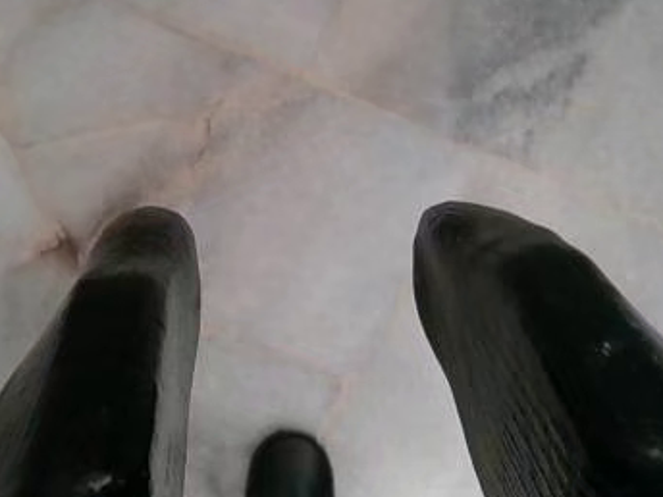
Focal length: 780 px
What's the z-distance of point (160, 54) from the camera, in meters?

0.684

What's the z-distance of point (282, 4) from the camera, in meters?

0.695

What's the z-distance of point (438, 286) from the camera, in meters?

0.098

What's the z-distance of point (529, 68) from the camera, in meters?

0.706

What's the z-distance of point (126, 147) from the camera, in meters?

0.675

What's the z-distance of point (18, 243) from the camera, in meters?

0.661

